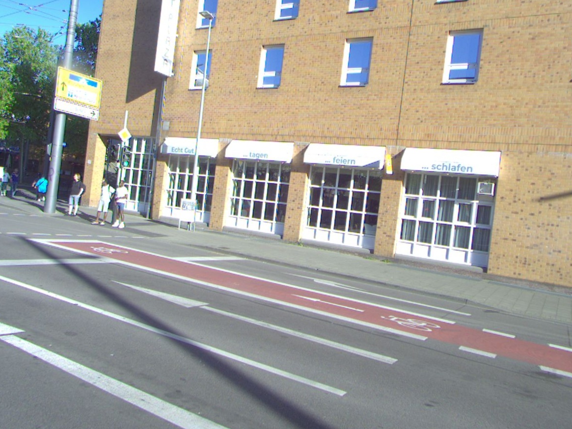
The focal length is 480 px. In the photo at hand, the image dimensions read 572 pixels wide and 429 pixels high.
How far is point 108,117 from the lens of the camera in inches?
1002

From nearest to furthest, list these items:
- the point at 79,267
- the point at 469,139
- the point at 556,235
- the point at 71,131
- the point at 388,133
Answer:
the point at 79,267 → the point at 556,235 → the point at 469,139 → the point at 388,133 → the point at 71,131

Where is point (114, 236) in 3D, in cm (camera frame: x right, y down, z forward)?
(-568, 69, 1593)

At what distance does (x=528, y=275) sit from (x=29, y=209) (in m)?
19.9

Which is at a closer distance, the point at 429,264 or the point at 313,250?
the point at 429,264

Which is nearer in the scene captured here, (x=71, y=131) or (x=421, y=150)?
(x=421, y=150)

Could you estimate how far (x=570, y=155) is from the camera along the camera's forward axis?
577 inches

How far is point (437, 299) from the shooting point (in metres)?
11.6

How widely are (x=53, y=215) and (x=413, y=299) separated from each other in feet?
53.2

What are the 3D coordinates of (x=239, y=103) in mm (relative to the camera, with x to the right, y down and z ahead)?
(-2024, -4643, 20982)

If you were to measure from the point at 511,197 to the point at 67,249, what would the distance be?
510 inches

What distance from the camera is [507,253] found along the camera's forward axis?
15.4 meters

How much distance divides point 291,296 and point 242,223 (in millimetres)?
12080

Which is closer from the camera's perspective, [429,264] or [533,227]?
[533,227]

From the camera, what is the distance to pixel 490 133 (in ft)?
51.9

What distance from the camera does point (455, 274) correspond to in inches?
637

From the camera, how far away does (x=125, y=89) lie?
24.9 meters

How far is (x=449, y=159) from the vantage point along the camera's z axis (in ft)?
53.0

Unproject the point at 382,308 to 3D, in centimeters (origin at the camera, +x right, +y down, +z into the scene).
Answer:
(181, 170, 910)

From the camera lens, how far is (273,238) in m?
19.8

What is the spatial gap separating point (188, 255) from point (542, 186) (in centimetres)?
1089

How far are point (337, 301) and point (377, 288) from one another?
10.0 ft

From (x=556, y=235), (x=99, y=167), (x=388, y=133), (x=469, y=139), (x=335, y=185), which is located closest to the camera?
(x=556, y=235)
